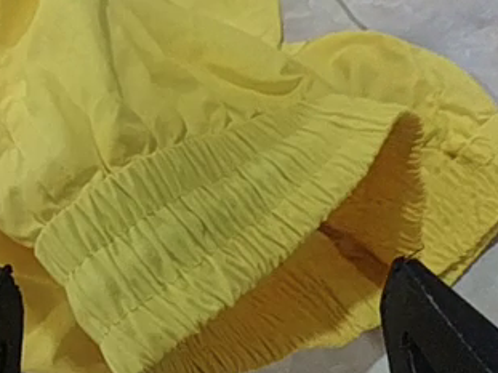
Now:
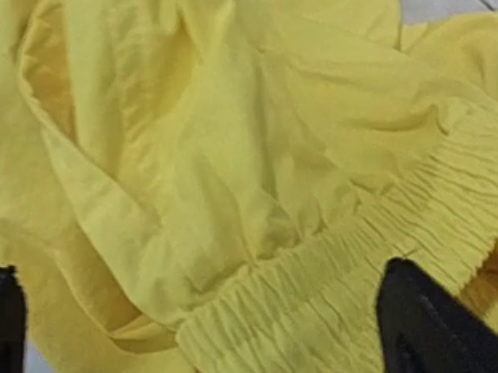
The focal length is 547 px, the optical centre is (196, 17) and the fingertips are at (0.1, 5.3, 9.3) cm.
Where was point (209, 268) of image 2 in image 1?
[61, 175]
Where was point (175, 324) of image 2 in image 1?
[32, 236]
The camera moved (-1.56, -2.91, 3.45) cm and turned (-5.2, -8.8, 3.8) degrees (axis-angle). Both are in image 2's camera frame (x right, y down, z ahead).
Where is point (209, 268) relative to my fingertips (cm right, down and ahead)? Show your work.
In image 1: (61, 175)
Lens distortion: large, but it has little effect on this depth
Without the rotation = (61, 175) rotated by (5.2, 8.8, -3.8) degrees = (158, 125)
Disparity in y = 125 - 268 = -143 px
Pixels from centre = 125 - 17 = 108 px
Depth = (focal length * move down - pixels from centre * move ahead) / disparity = (547 * (-2.91) - 108 * 3.45) / (-143) = (-1591.77 - 372.6) / (-143) = -1964.37 / (-143) = 13.7 cm
Right of the camera ~ 0.4 cm
Down from the camera ~ 6.8 cm
From the fingertips = (right, down, depth) - fingertips = (0.4, 6.8, 13.7) - (0.1, 5.3, 9.3) = (0.3, 1.5, 4.4) cm
Is that point where the fingertips would close? no
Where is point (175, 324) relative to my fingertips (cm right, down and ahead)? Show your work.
In image 1: (32, 236)
Lens distortion: too large to triangulate
Depth by eye ~ 13.5 cm
Right of the camera ~ -0.6 cm
Down from the camera ~ 8.5 cm
From the fingertips = (right, down, depth) - fingertips = (-0.6, 8.5, 13.5) - (0.1, 5.3, 9.3) = (-0.7, 3.2, 4.2) cm
Is that point where the fingertips would close? no
